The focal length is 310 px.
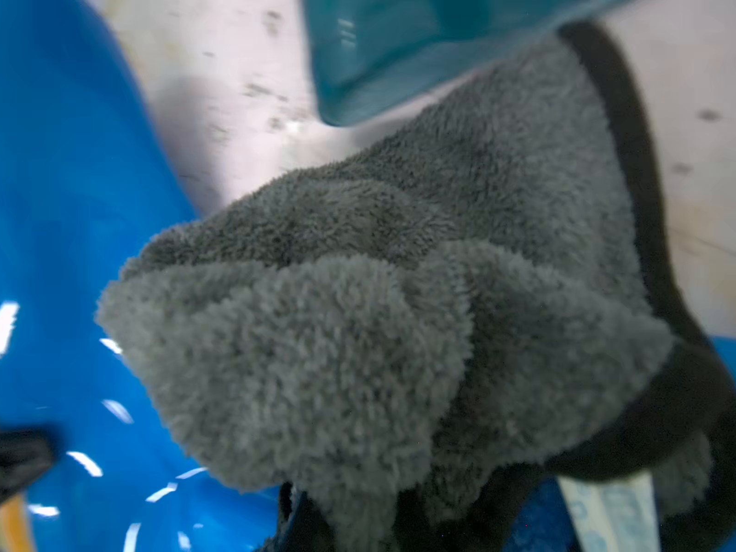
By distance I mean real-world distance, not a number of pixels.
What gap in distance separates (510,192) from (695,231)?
0.187 feet

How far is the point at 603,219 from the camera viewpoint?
8.1cm

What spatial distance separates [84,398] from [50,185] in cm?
8.4

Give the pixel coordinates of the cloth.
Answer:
(392, 310)

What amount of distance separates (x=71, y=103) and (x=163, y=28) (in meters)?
0.082

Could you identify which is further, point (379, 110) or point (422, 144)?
point (379, 110)

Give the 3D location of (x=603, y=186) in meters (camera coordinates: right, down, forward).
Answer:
(0.059, -0.021, 0.081)

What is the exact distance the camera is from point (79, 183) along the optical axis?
0.329 feet

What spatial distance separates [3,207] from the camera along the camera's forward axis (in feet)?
0.310

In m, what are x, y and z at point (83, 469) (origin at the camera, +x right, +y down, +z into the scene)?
(-0.126, 0.080, 0.130)

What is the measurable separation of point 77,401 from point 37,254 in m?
0.062

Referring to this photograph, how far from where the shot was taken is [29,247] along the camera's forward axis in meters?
0.100

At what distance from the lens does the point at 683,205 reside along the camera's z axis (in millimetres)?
92

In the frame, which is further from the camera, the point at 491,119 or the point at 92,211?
the point at 92,211

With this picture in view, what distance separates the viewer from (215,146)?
14.3cm

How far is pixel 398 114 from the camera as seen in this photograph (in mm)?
114

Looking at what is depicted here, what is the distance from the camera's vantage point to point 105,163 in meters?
0.102

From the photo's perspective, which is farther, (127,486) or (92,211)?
(127,486)
